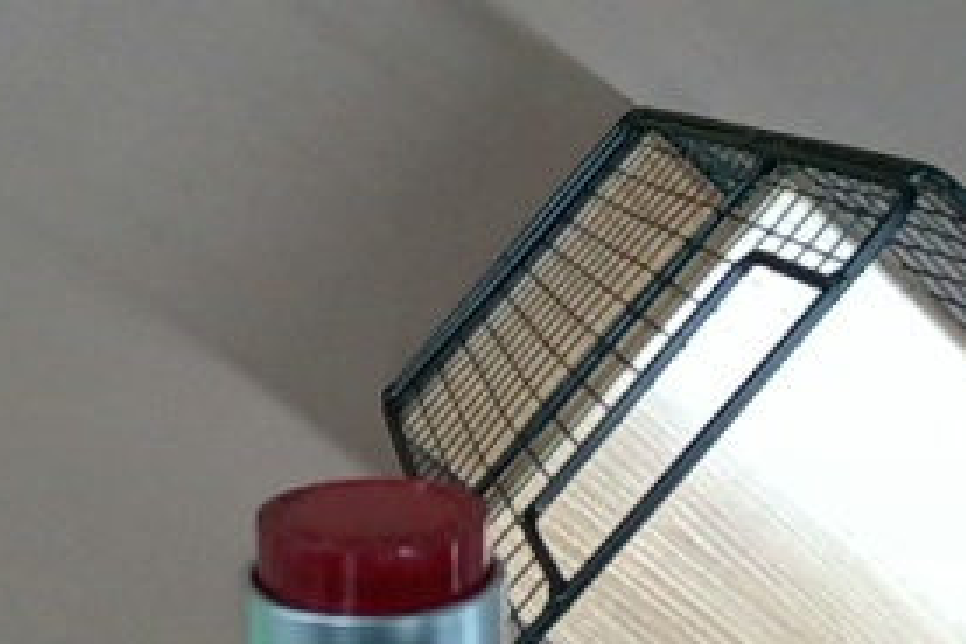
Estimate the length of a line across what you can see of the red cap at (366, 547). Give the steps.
True size ≈ 2.2 cm
Edges: (260, 547), (484, 547)
Size in pixels = 484 - 260 = 224 px
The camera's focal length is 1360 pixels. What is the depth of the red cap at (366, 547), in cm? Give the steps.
Distance from the camera = focal length · true size / size in pixels = 1360 · 2.2 / 224 = 13.4 cm
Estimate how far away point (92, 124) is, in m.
0.509
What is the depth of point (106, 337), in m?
0.530
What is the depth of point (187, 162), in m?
0.517
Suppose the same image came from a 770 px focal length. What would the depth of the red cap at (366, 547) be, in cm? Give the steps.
Distance from the camera = focal length · true size / size in pixels = 770 · 2.2 / 224 = 7.6 cm
